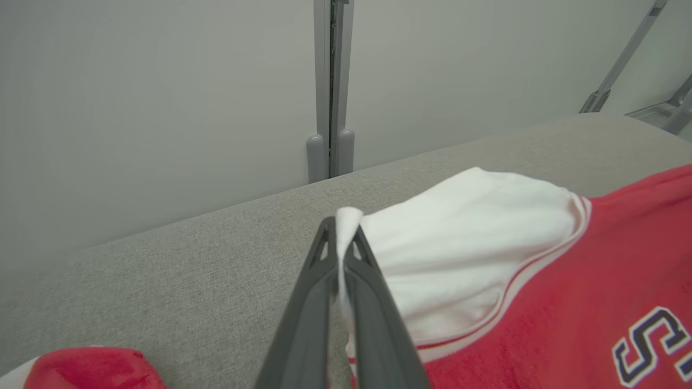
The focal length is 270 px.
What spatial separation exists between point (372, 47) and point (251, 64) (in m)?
0.221

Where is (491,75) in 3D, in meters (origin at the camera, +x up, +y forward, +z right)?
(0.337, 0.662, 0.369)

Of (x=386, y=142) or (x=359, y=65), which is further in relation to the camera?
(x=386, y=142)

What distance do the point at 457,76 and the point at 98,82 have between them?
672mm

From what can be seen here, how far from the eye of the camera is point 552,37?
658 mm

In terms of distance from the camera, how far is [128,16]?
0.313 m

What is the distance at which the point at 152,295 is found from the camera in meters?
0.175

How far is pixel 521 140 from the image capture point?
14.84 inches

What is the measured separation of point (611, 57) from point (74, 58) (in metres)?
1.364

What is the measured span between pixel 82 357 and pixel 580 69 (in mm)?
1216

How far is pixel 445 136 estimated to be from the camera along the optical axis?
745mm

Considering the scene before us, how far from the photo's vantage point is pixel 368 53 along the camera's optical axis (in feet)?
1.603

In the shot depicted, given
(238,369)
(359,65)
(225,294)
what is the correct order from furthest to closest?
(359,65) → (225,294) → (238,369)

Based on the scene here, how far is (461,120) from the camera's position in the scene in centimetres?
72.6

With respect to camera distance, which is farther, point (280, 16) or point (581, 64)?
point (581, 64)

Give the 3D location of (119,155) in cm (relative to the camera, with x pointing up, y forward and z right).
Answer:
(8.5, 41.3, -36.5)

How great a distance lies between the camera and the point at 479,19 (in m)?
0.536

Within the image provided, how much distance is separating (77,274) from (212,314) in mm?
121

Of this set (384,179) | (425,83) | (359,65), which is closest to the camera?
(384,179)

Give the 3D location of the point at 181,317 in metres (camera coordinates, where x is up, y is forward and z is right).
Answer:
(-0.069, 0.164, -0.103)

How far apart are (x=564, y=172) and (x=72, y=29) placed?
62.3 centimetres

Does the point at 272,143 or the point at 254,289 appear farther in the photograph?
the point at 272,143

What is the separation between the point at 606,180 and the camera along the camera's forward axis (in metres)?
0.305
